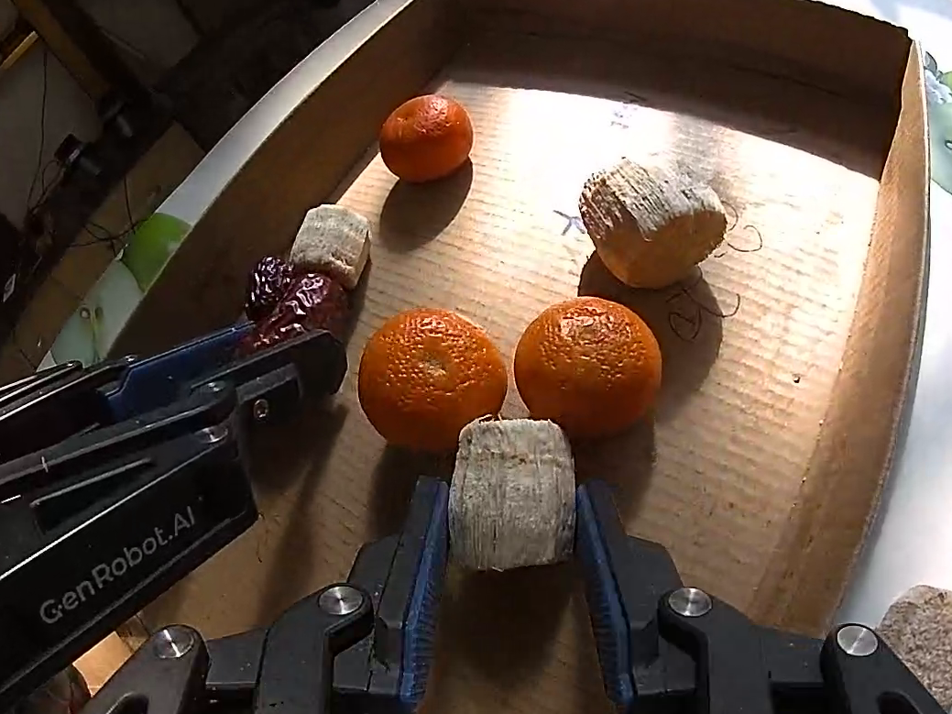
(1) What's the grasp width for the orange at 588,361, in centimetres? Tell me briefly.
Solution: To fit around the orange at 588,361, the fingers should spread 3.3 centimetres.
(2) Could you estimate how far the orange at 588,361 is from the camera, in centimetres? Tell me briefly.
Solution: The orange at 588,361 appears at a camera distance of 12.1 centimetres.
